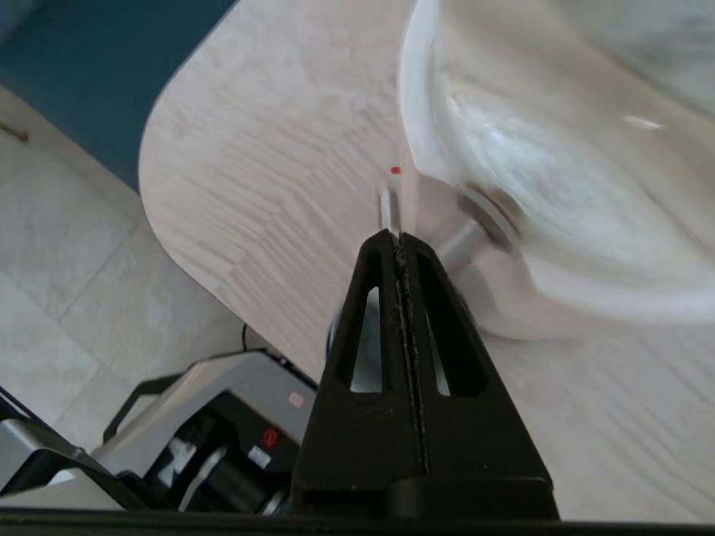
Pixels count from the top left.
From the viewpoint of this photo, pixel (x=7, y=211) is 55.2 in away.
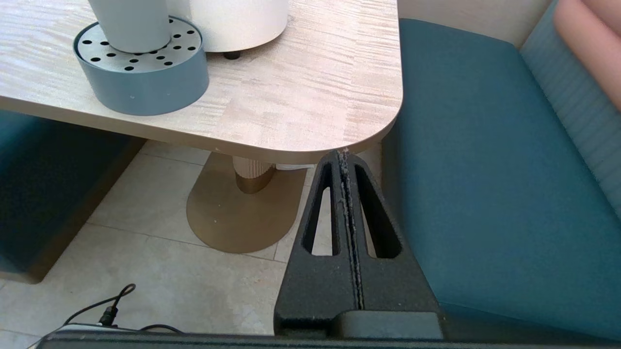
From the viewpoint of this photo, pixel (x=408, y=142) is 32.4 in away.
